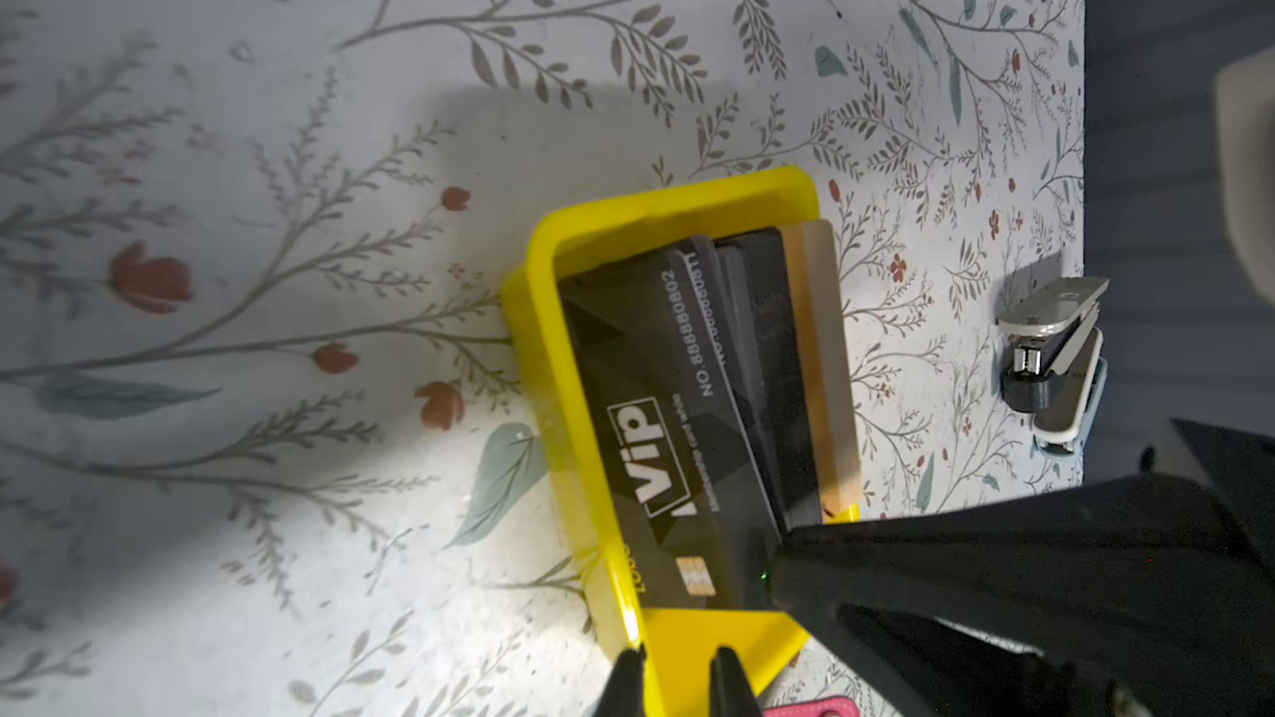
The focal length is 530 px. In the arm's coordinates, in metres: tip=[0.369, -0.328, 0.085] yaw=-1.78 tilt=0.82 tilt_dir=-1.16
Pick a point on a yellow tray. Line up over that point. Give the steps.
Yellow tray: pixel (766, 635)
Where the gripper would land: (514, 570)
Offset right in the image ≈ 0.064 m
Offset up in the image ≈ -0.025 m
Image right, in the arm's axes = (cos(yaw), sin(yaw)) = (cos(-1.78), sin(-1.78)) = (-0.208, -0.978)
Image up, in the arm's axes = (-sin(yaw), cos(yaw)) = (0.978, -0.208)
Move = offset right × image right + offset up × image up = 0.064 × (-0.208, -0.978) + (-0.025) × (0.978, -0.208) = (-0.038, -0.057) m
Target = tip + move = (0.369, -0.328) + (-0.038, -0.057) = (0.331, -0.385) m
Length of the move = √((-0.038)² + (-0.057)²) = 0.069 m
Lined up before the move (within 0.02 m)? 0.069 ≥ 0.02, so no
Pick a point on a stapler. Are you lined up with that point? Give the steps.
Stapler: pixel (1051, 324)
Where the gripper would land: (514, 570)
Offset right in the image ≈ 0.332 m
Offset up in the image ≈ 0.072 m
Image right, in the arm's axes = (cos(yaw), sin(yaw)) = (cos(-1.78), sin(-1.78)) = (-0.208, -0.978)
Image up, in the arm's axes = (-sin(yaw), cos(yaw)) = (0.978, -0.208)
Move = offset right × image right + offset up × image up = 0.332 × (-0.208, -0.978) + 0.072 × (0.978, -0.208) = (0.001, -0.340) m
Target = tip + move = (0.369, -0.328) + (0.001, -0.340) = (0.370, -0.668) m
Length of the move = √(0.001² + (-0.340)²) = 0.340 m
Lined up (within 0.02 m)? 0.340 ≥ 0.02, so no
